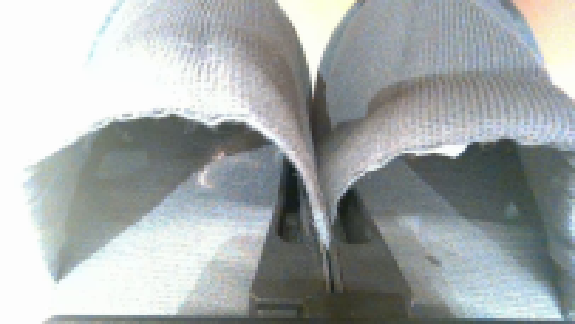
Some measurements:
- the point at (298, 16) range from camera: 29.1 cm
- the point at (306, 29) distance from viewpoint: 28.6 cm
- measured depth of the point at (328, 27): 28.4 cm
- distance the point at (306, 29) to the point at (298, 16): 1.7 cm
